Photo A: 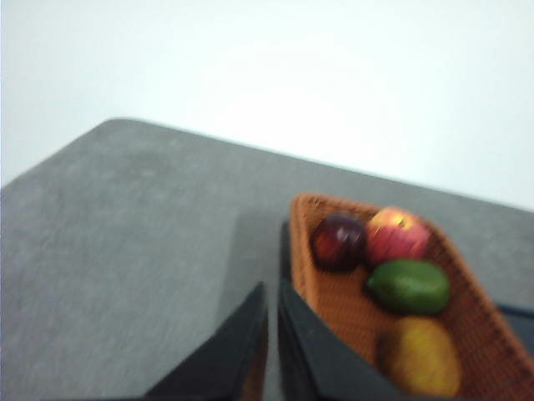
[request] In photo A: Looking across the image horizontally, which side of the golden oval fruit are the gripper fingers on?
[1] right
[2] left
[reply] 2
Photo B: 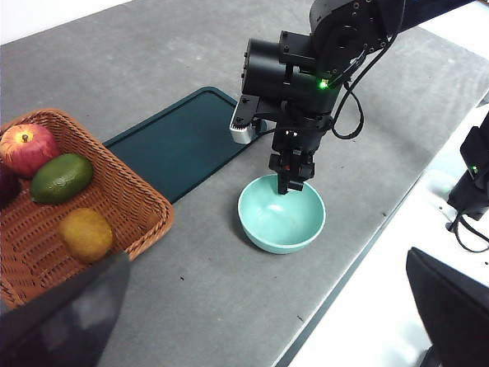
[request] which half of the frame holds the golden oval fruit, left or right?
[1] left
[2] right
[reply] 1
